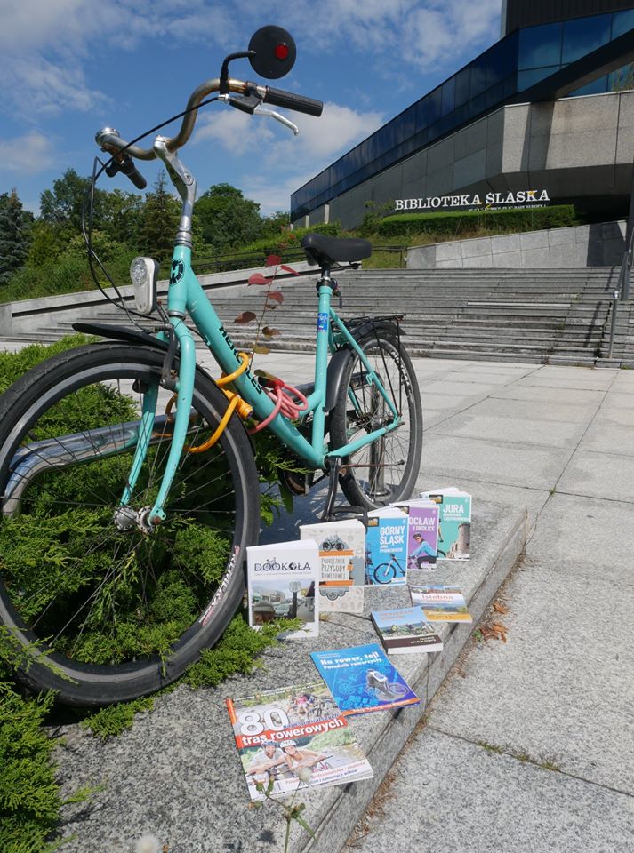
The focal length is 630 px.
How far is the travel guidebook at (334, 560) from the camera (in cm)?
243.8
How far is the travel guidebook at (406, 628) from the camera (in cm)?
224.8
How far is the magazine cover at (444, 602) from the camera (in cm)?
247.1
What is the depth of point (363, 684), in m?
1.979
